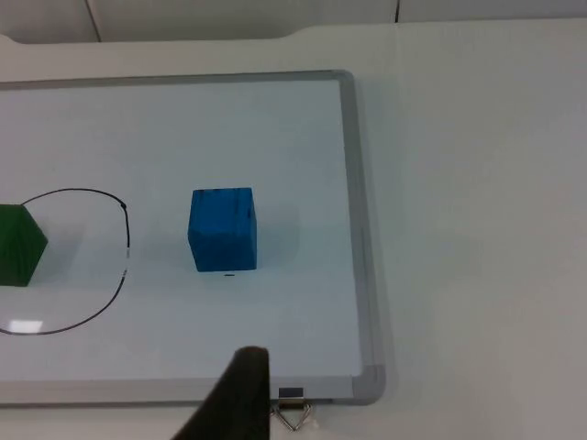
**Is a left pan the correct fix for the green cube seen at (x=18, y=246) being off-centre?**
Yes.

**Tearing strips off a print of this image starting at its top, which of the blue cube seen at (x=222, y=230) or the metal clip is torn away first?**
The blue cube.

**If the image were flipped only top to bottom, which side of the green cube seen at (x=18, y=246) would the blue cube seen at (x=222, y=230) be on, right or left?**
Right.

